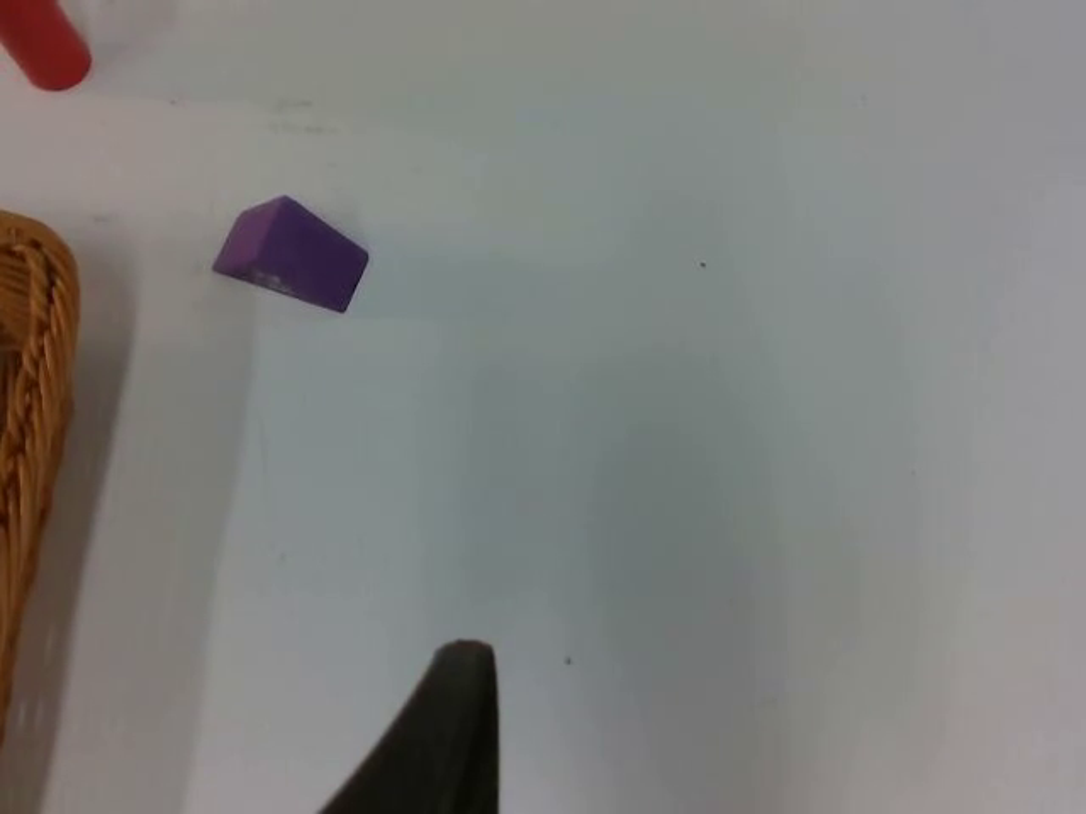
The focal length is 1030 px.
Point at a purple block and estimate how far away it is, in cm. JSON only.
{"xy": [294, 255], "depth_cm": 40.1}
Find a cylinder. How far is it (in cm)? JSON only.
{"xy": [36, 43], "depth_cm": 43.2}
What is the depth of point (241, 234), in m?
0.416
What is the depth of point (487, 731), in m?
0.098
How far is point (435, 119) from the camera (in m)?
0.448
